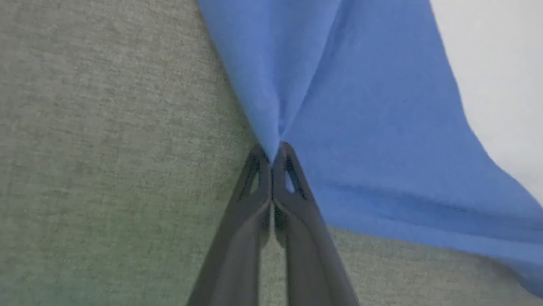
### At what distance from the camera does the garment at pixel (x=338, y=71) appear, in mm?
124 millimeters

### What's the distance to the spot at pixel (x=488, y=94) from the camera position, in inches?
6.2 inches

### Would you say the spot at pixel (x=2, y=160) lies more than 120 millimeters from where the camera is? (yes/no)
no

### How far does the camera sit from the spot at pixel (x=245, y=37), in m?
0.110 meters

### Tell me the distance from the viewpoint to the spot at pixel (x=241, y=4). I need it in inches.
4.3 inches

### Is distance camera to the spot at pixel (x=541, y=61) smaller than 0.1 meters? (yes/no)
no

